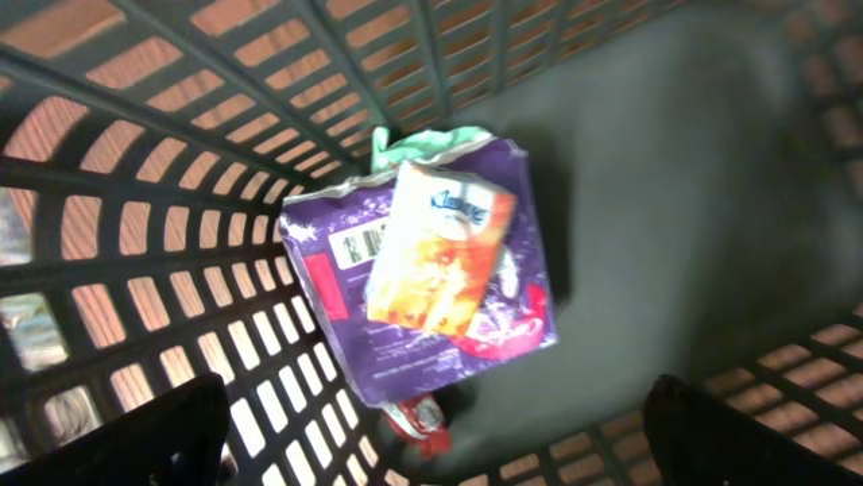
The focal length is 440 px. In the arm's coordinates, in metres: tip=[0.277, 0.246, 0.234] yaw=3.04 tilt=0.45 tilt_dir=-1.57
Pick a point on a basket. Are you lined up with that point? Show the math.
Basket: at (193, 108)
Where the gripper would land: (444, 311)
Error right in the picture ≈ -0.094 m
Error up in the picture ≈ 0.082 m
Picture right, in the arm's axes = (cos(yaw), sin(yaw)) = (cos(3.04), sin(3.04)) = (-0.995, 0.101)
Picture up, in the arm's axes = (-sin(yaw), cos(yaw)) = (-0.101, -0.995)
Move = error right × picture right + error up × picture up = -0.094 × (-0.995, 0.101) + 0.082 × (-0.101, -0.995) = (0.085, -0.091) m
New position = tip + move = (0.277, 0.246) + (0.085, -0.091) = (0.362, 0.155) m
Distance to move = √(0.085² + (-0.091)²) = 0.125 m
Lined up (within 0.02 m)? 0.125 ≥ 0.02, so no
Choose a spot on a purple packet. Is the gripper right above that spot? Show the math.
Purple packet: at (399, 362)
Where the gripper would land: (444, 311)
Error right in the picture ≈ -0.023 m
Error up in the picture ≈ -0.030 m
Picture right, in the arm's axes = (cos(yaw), sin(yaw)) = (cos(3.04), sin(3.04)) = (-0.995, 0.101)
Picture up, in the arm's axes = (-sin(yaw), cos(yaw)) = (-0.101, -0.995)
Move = error right × picture right + error up × picture up = -0.023 × (-0.995, 0.101) + (-0.030) × (-0.101, -0.995) = (0.026, 0.028) m
New position = tip + move = (0.277, 0.246) + (0.026, 0.028) = (0.303, 0.274) m
Distance to move = √(0.026² + 0.028²) = 0.038 m
Lined up (within 0.02 m)? 0.038 ≥ 0.02, so no
